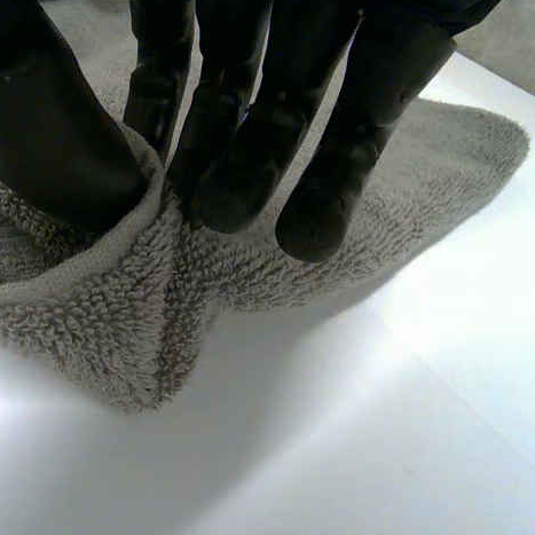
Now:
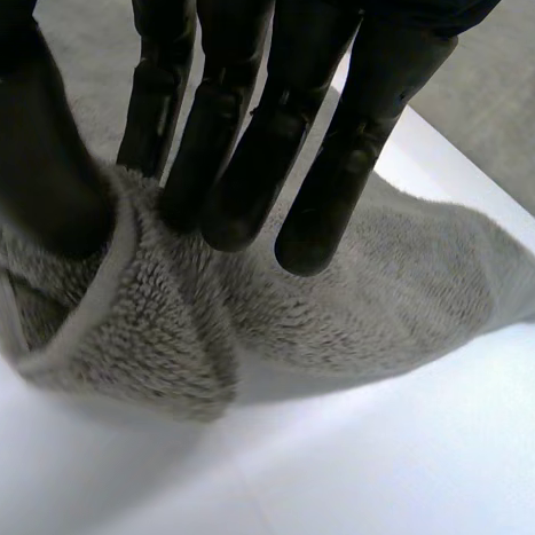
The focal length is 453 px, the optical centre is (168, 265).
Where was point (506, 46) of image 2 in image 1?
out of view
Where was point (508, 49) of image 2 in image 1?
out of view
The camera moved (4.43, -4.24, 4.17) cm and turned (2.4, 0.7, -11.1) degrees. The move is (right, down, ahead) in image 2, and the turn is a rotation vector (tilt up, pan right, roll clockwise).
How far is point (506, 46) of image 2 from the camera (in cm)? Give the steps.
Match in image 1: out of view, so can't triangulate
Estimated depth: about 51.8 cm
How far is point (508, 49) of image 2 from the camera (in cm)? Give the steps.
Match in image 1: out of view, so can't triangulate
Estimated depth: about 51.8 cm
